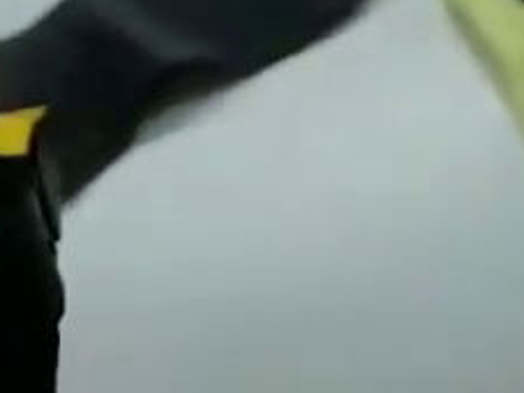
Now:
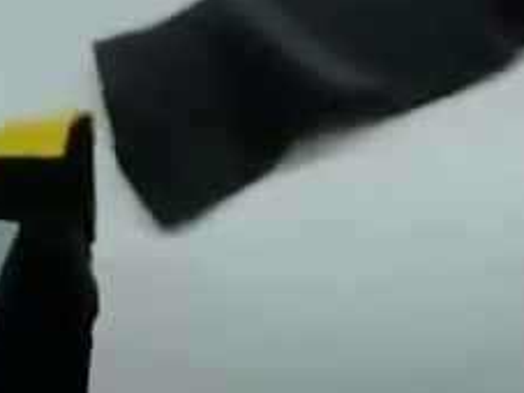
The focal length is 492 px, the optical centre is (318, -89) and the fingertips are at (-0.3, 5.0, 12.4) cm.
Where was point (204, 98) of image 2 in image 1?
[70, 89]
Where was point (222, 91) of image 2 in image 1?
[84, 81]
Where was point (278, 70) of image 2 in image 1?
[129, 55]
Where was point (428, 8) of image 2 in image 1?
out of view
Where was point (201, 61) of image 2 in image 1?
[67, 57]
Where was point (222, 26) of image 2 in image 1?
[82, 22]
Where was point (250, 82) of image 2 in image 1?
[107, 71]
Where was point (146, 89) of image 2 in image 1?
[22, 90]
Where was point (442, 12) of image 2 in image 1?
out of view
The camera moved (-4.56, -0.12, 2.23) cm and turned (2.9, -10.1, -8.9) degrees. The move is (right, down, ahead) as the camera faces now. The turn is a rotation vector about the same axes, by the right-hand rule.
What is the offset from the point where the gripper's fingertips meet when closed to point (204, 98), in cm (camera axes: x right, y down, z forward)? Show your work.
Match in image 1: (70, 89)
Lens distortion: too large to triangulate
Depth ≈ 19.7 cm
Right of the camera ≈ -4.9 cm
Down from the camera ≈ 8.0 cm
From the fingertips = (right, down, depth) − fingertips = (-4.9, 8.0, 19.7) − (-0.3, 5.0, 12.4) = (-4.6, 3.0, 7.3) cm
If I closed now, would that point be between the fingertips? no
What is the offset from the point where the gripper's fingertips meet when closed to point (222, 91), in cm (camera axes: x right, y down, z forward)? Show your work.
Match in image 1: (84, 81)
Lens distortion: too large to triangulate
Depth ≈ 20.0 cm
Right of the camera ≈ -4.1 cm
Down from the camera ≈ 7.8 cm
From the fingertips = (right, down, depth) − fingertips = (-4.1, 7.8, 20.0) − (-0.3, 5.0, 12.4) = (-3.8, 2.8, 7.6) cm
If I closed now, would that point be between the fingertips? no
